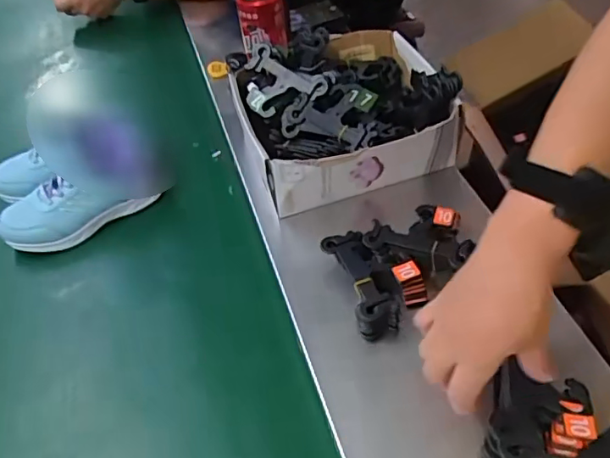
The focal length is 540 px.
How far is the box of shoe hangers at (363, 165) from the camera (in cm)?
63.5
